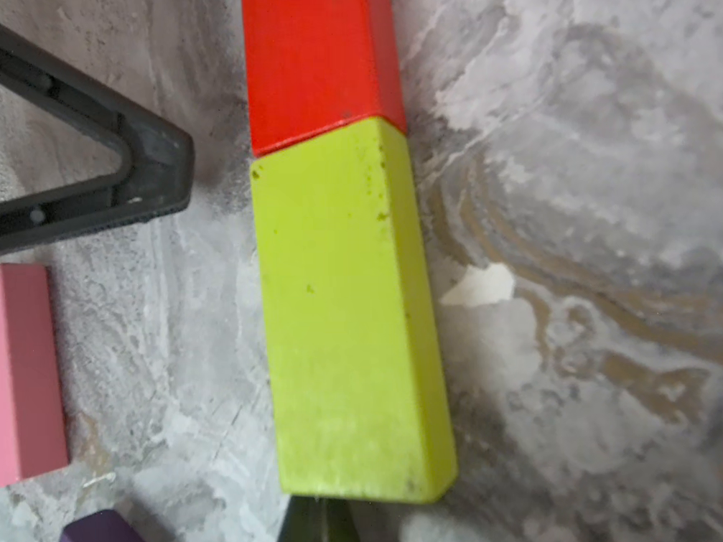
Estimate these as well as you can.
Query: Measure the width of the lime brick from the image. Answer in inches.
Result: 1.2
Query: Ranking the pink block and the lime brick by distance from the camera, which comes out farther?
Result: pink block
